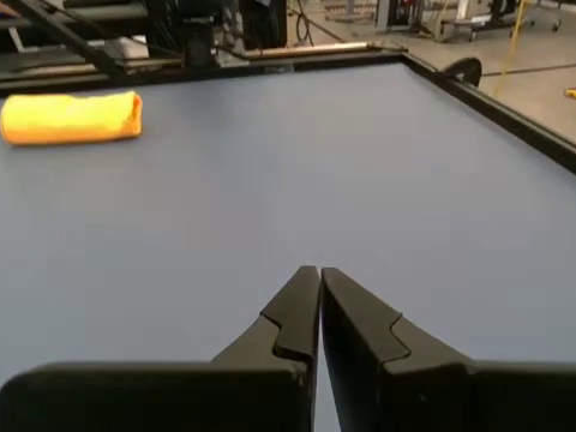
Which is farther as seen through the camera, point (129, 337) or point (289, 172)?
point (289, 172)

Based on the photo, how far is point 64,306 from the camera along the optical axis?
0.806 ft

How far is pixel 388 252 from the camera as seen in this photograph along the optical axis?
0.294 metres

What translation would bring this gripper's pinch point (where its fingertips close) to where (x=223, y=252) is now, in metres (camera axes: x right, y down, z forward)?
(-0.056, 0.008, 0.179)

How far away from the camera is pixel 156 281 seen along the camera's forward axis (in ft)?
0.869

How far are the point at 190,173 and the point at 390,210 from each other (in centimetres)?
19.5

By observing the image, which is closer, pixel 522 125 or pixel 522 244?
pixel 522 244

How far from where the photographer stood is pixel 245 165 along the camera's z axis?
399mm

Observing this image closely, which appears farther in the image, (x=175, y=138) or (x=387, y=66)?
(x=387, y=66)

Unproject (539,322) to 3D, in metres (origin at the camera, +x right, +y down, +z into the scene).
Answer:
(0.157, 0.066, 0.245)

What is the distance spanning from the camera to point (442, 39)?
11.715 feet

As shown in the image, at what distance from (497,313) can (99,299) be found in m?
0.258

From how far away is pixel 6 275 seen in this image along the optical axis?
26.8cm

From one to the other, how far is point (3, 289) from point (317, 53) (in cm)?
61.3

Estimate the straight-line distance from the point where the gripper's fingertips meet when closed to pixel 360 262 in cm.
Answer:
18.2

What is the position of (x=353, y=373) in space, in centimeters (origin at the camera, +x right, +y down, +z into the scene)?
(1.2, 2.9, 7.3)

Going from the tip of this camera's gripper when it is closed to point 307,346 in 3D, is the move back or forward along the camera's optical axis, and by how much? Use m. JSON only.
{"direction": "back", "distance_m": 0.046}

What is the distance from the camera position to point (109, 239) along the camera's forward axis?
301 mm

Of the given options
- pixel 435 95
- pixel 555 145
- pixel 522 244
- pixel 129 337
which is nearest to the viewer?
pixel 129 337

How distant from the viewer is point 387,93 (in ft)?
1.902

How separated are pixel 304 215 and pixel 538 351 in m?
0.185

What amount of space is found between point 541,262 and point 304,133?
10.86 inches

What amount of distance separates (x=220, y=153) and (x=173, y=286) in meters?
0.199

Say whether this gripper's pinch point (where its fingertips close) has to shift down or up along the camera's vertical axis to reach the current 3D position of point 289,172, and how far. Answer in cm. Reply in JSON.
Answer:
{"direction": "up", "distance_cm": 6.2}

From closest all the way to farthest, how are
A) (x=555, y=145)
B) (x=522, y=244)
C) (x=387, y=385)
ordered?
(x=387, y=385)
(x=522, y=244)
(x=555, y=145)

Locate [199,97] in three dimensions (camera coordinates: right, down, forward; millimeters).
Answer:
(-130, -174, 570)

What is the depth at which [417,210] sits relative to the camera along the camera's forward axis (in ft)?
1.110
